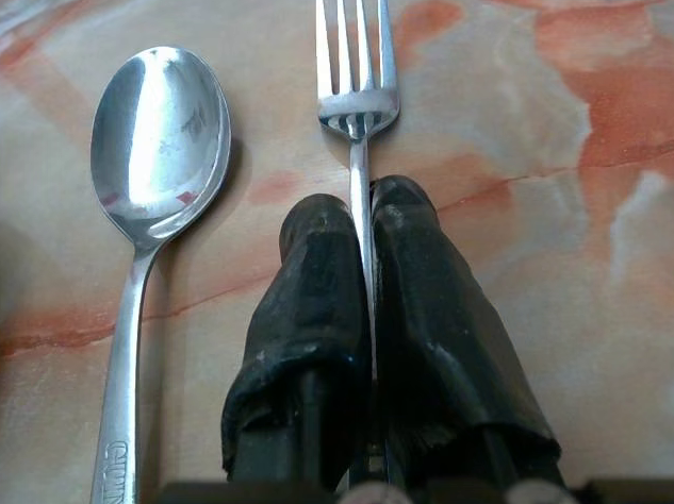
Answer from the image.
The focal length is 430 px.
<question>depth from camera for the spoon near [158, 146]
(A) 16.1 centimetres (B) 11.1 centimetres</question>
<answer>B</answer>
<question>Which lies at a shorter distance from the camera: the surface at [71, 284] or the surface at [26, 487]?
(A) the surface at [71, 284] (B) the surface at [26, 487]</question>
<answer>B</answer>
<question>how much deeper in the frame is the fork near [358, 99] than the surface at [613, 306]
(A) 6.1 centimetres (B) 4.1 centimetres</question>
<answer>B</answer>
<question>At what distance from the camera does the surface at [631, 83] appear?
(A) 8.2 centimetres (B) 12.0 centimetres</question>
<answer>B</answer>
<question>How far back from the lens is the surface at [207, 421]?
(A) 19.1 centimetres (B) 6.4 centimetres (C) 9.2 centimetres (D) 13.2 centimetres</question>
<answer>C</answer>
